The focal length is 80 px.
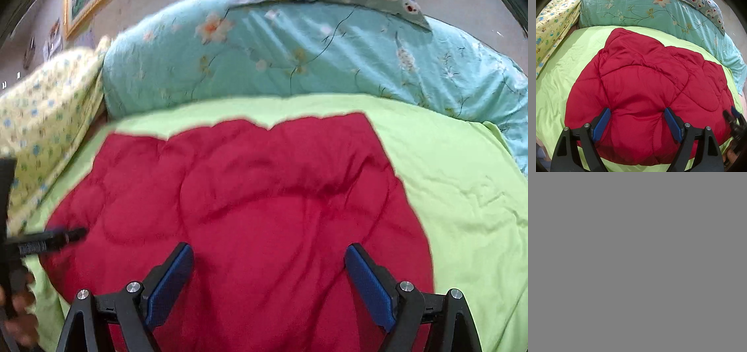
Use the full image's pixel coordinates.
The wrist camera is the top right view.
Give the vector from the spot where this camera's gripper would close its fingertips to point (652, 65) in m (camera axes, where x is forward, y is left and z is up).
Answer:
(0.000, -0.024, 0.070)

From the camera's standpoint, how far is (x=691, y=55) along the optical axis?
17.6cm

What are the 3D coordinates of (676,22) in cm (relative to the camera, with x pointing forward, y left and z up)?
(33.6, -23.6, 39.0)

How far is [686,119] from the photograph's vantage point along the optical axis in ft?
0.31

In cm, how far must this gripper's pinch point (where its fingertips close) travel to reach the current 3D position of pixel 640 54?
9.4

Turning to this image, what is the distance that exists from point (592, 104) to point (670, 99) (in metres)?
0.11

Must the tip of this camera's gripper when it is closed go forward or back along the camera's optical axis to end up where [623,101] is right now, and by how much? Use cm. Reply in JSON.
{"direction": "back", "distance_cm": 2.5}

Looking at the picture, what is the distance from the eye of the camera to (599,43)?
302 millimetres

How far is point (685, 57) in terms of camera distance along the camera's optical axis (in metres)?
0.18

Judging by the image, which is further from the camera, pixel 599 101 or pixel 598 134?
pixel 599 101

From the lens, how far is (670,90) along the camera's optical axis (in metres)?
0.11

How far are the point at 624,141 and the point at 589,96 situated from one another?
0.257 ft

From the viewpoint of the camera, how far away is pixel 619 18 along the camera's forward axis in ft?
1.19

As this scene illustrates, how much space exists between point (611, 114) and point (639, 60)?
0.10 metres

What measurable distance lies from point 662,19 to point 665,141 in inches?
21.32

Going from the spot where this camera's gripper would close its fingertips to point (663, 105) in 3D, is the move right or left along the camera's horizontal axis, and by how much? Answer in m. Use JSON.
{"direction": "right", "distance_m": 0.036}

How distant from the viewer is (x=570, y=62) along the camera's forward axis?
0.23m

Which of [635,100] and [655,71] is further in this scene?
[655,71]

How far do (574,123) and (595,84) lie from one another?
0.229 ft

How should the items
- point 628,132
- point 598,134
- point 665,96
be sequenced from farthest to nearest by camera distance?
point 665,96, point 628,132, point 598,134

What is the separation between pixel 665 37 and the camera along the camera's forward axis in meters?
0.39

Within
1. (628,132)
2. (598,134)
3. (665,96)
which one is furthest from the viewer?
(665,96)

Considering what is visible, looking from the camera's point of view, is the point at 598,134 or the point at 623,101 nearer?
the point at 598,134

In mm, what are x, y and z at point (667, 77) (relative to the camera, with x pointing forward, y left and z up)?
(124, -47, 16)

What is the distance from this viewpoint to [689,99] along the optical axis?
0.353 feet

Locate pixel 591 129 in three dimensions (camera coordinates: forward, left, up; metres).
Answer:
(0.061, 0.044, -0.041)

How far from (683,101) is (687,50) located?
16.4cm
